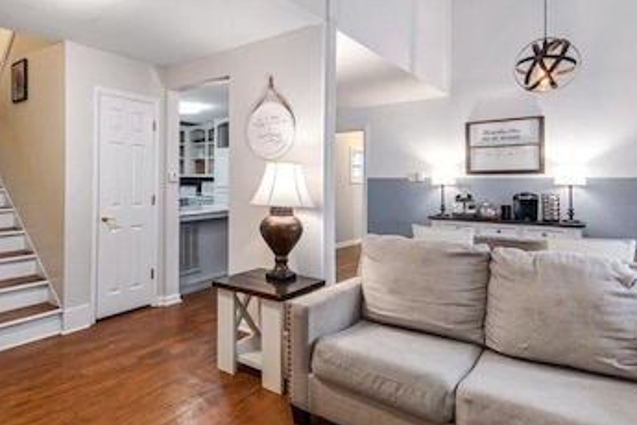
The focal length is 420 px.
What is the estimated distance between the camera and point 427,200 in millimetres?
6017

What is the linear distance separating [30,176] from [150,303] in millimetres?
1620

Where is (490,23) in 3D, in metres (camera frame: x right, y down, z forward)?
(1.92, -2.30, 5.59)

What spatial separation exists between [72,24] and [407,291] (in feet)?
9.06

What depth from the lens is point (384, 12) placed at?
395cm

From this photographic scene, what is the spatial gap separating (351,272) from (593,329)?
3.67 m

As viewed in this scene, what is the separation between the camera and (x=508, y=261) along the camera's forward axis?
230 cm

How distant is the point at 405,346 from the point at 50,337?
101 inches

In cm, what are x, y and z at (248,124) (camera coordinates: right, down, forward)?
(-58, -69, 320)

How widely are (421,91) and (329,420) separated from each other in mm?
4327

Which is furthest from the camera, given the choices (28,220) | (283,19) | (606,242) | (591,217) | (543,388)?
(591,217)

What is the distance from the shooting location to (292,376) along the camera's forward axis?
7.12ft

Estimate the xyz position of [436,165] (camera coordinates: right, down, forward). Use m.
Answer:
(1.38, -0.64, 5.94)

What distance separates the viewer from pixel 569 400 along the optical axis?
178 centimetres

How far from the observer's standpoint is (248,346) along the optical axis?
114 inches

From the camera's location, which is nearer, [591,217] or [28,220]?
[28,220]

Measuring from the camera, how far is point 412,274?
241 cm

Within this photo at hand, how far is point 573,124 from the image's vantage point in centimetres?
536

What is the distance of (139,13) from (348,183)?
6.24 m

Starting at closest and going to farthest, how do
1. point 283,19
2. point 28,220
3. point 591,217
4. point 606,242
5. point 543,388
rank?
point 543,388, point 283,19, point 28,220, point 606,242, point 591,217

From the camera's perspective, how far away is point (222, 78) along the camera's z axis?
339 cm

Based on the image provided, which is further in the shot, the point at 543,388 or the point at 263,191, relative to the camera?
the point at 263,191

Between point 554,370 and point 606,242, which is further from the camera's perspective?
point 606,242
